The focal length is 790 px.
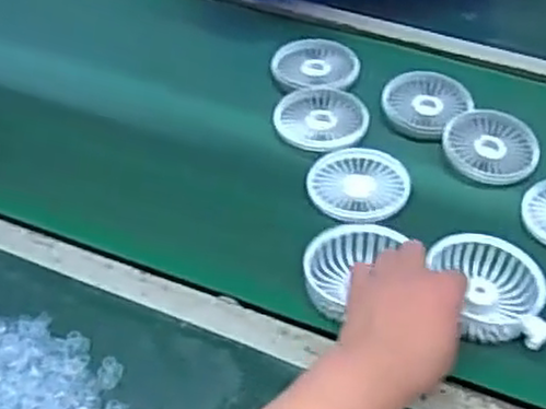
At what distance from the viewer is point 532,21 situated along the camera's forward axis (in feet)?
3.023

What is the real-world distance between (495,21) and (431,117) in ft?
0.743

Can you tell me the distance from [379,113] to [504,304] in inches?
10.59

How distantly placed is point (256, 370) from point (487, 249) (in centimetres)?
20.7

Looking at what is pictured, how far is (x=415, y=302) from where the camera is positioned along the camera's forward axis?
0.493 metres

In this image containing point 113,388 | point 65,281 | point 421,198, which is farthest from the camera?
point 421,198

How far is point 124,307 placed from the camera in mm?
598

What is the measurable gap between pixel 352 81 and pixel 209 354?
1.194 feet

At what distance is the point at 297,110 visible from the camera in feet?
2.553

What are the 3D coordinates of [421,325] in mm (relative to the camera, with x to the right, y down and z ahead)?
(93, 75, 485)

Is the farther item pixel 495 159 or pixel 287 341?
pixel 495 159

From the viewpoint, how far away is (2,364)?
557 millimetres

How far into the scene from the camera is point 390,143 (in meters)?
0.748

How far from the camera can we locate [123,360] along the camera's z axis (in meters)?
0.564

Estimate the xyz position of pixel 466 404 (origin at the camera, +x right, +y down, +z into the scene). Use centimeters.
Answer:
(13.5, 13.9, 53.6)

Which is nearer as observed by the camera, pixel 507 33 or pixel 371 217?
pixel 371 217

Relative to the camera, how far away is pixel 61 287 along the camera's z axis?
2.016 ft

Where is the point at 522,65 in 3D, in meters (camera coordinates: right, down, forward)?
(0.267, -0.149, 0.838)

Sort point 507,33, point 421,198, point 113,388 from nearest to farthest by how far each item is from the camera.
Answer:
1. point 113,388
2. point 421,198
3. point 507,33

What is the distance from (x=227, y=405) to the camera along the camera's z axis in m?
0.543

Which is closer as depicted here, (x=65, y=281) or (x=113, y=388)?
(x=113, y=388)

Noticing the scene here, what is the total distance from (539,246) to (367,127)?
8.33 inches

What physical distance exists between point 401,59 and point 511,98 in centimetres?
12.6
